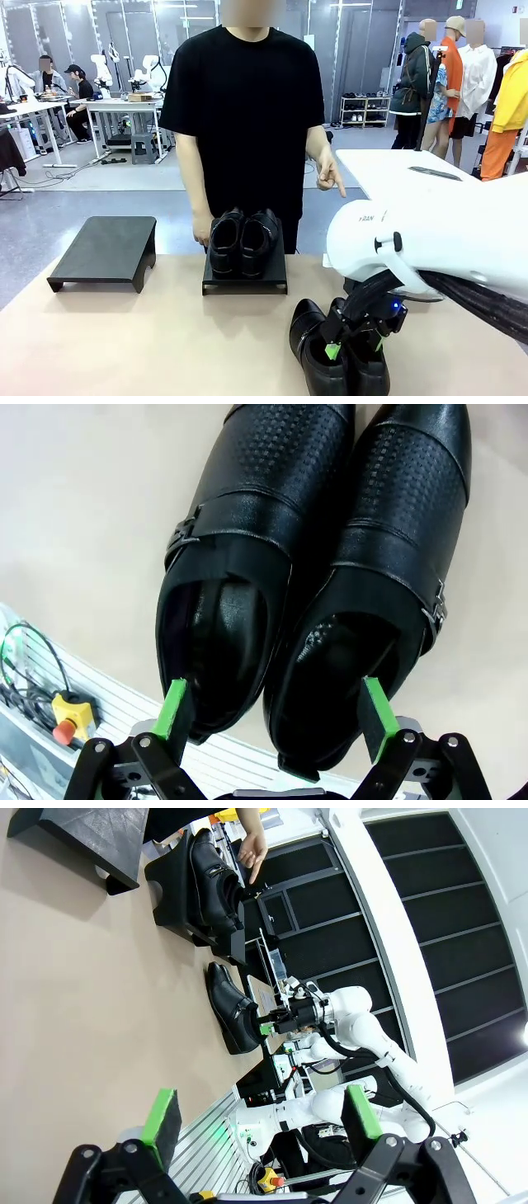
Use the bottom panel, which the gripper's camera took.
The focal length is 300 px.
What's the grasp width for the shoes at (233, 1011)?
11.1 cm or so.

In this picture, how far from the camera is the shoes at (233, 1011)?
Roughly 79.5 cm from the viewpoint.

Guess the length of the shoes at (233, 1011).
Roughly 25.9 cm at its longest.

